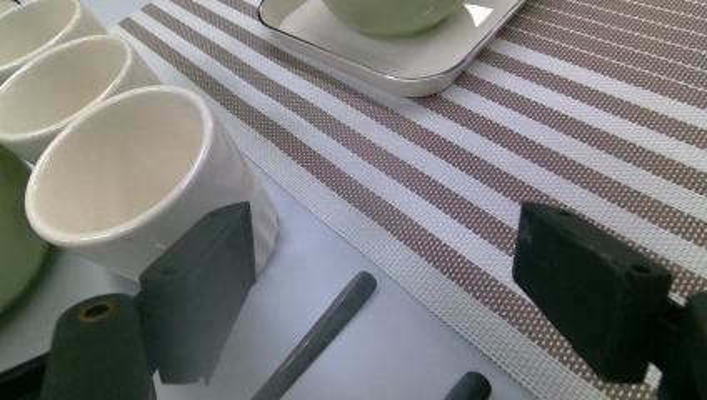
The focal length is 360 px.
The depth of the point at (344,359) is 13.5cm.
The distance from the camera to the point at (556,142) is 16.7cm.
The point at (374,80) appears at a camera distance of 19.4cm.
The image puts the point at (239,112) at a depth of 21.8cm.
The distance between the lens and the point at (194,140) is 14.0cm.
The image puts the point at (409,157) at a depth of 17.8cm.
